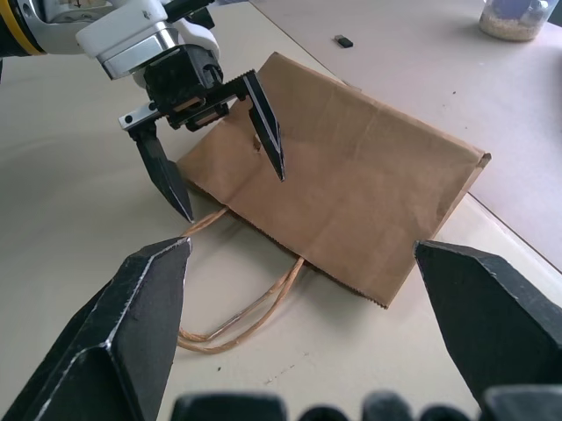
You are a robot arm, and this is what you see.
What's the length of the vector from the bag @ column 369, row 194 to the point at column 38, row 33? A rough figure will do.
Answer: 27 centimetres.
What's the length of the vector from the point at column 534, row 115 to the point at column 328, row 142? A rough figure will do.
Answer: 25 centimetres.
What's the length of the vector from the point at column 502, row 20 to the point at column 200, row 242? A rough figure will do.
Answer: 49 centimetres.
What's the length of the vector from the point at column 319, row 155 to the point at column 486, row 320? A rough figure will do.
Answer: 22 centimetres.
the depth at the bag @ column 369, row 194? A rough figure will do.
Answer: 26 centimetres.
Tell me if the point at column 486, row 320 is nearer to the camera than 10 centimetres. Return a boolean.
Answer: True
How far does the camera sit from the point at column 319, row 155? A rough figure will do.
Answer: 28 centimetres.
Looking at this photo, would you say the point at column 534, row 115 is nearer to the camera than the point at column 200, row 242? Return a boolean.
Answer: False
